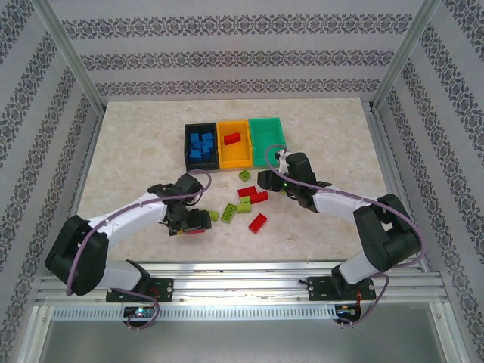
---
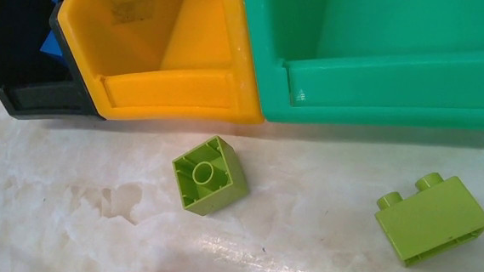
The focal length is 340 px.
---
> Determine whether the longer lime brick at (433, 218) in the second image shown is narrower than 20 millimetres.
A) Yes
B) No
B
